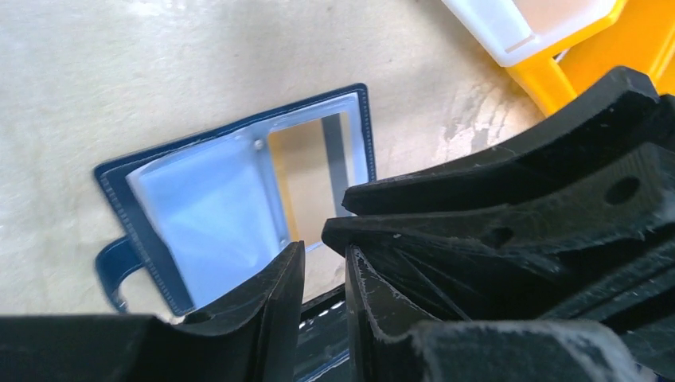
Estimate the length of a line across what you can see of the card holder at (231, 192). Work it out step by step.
Physical size: about 17.3 cm
Edges: (101, 251), (374, 166)
Size in the image = sqrt((374 - 101)^2 + (251 - 166)^2) = 286 px
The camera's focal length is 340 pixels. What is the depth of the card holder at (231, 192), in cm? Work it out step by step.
Distance = focal length * physical size / size in the image = 340 * 17.3 / 286 = 20.6 cm
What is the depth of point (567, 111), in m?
0.120
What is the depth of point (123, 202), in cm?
16.9
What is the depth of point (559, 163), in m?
0.118
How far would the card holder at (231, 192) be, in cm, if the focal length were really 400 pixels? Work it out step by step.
Distance = focal length * physical size / size in the image = 400 * 17.3 / 286 = 24.2 cm
